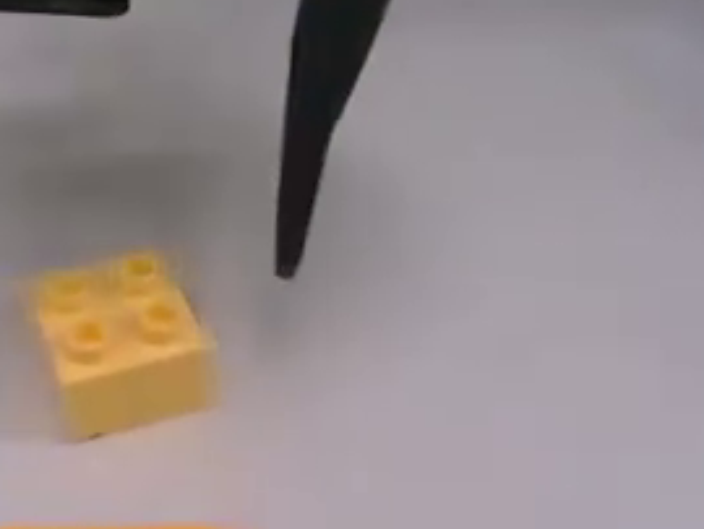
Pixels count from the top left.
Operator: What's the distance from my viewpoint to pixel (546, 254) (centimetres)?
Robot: It's roughly 27.9 centimetres from the lens.
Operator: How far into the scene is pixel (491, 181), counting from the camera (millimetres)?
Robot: Estimated at 302 millimetres.
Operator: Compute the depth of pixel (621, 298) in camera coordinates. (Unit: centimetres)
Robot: That's 26.7 centimetres.
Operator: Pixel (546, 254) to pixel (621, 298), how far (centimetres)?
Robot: That's roughly 2.3 centimetres.
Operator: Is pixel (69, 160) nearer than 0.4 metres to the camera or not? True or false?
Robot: True
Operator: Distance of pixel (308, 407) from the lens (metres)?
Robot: It's 0.228 metres away.
